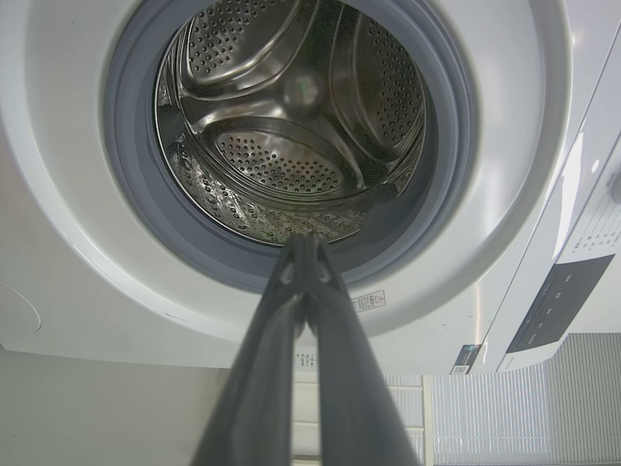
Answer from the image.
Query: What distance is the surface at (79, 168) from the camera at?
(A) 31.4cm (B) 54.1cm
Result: (A)
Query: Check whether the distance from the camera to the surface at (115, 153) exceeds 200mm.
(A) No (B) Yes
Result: (B)
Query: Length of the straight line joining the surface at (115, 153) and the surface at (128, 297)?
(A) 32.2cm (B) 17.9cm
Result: (B)
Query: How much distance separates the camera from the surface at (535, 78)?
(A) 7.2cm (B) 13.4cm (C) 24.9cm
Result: (C)
